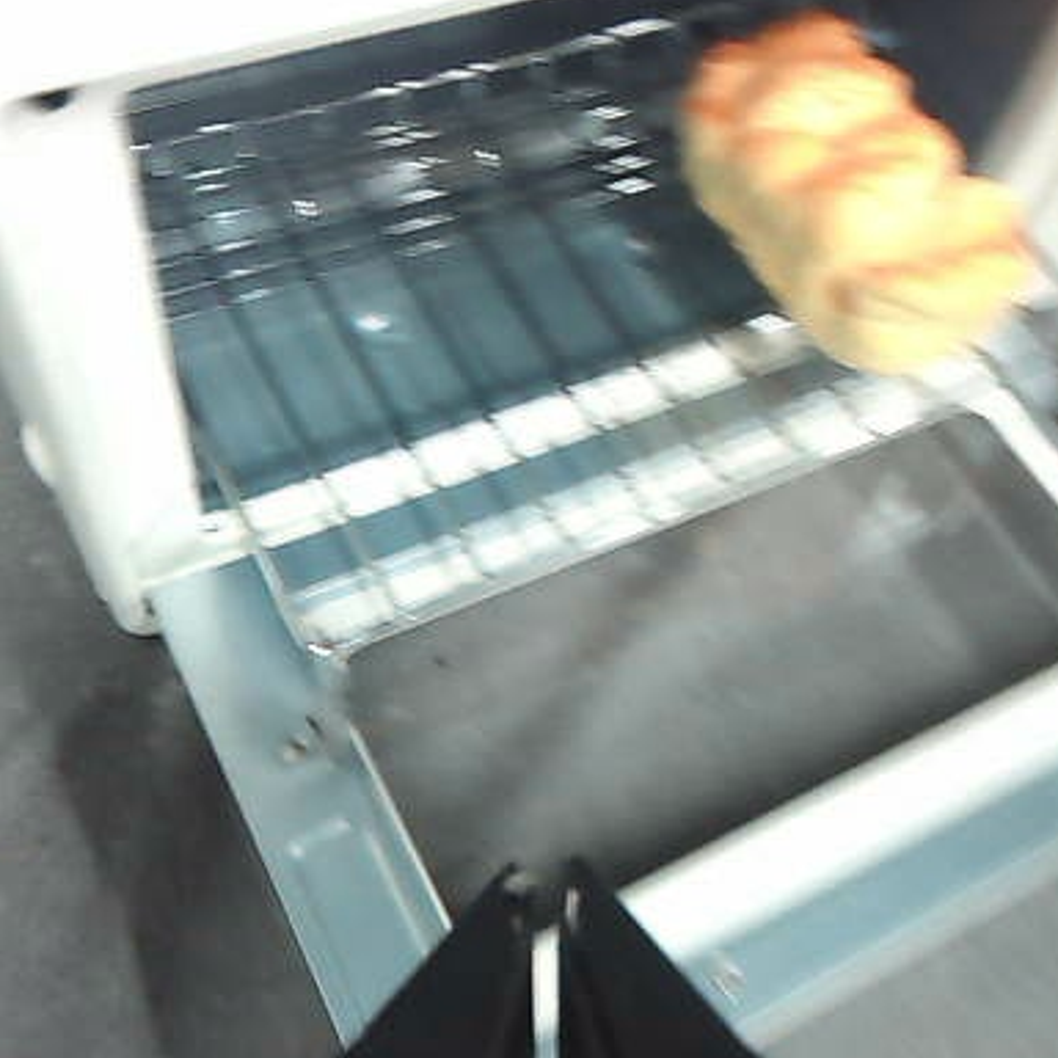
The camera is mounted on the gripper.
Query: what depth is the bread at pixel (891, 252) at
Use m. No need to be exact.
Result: 0.33 m
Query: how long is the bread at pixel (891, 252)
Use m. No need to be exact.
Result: 0.12 m
